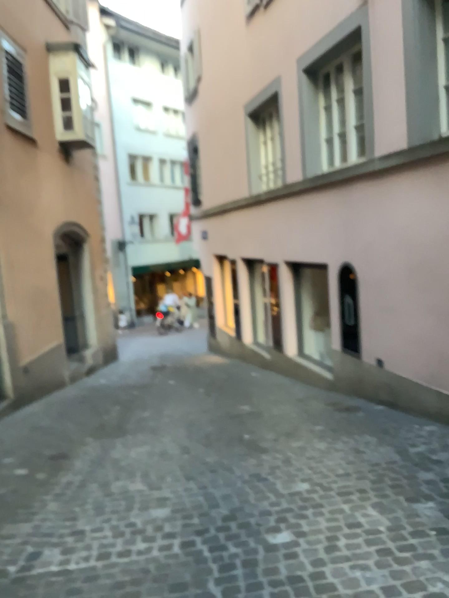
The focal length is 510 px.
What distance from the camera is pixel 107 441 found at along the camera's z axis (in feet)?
15.8

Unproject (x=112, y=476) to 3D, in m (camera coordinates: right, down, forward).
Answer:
(-0.85, 1.42, 3.89)

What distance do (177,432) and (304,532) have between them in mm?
2450

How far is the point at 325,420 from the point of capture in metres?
4.84

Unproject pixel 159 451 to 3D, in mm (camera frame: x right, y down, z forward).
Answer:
(-561, 1380, 4406)

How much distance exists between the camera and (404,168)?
4.47m

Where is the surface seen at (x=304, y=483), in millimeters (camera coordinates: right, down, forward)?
(529, 1257, 3326)

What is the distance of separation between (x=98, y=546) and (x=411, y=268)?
3.44 metres

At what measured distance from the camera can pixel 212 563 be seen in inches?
97.2

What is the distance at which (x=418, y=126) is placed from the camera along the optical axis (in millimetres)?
4340

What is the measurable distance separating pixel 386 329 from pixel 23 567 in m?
3.65

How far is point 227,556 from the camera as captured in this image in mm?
2516

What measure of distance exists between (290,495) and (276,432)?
1.46 m

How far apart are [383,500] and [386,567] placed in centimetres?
71

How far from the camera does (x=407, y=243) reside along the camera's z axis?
4613 millimetres

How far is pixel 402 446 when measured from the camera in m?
3.88

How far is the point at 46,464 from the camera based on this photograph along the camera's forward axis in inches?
169
